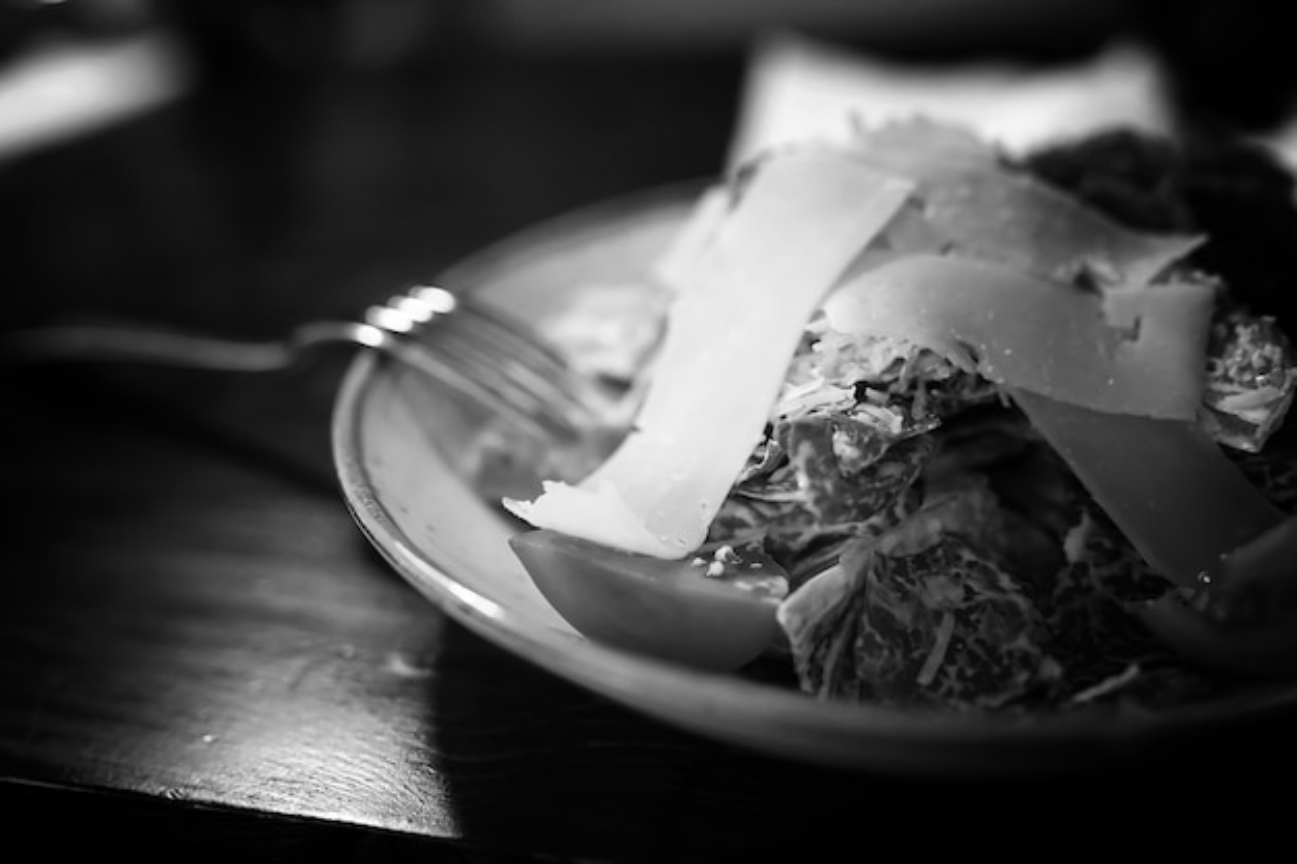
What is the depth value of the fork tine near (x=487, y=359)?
Roughly 32.6 centimetres.
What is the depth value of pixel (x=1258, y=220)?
Roughly 31.4 centimetres.
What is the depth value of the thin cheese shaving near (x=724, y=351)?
Roughly 28.8 centimetres.
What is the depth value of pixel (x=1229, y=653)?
Roughly 24.2 centimetres.
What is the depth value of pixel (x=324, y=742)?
Roughly 26.7 centimetres.
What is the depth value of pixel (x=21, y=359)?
Roughly 39.8 centimetres.
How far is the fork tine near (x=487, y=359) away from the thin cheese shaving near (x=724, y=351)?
Roughly 5.9 centimetres.
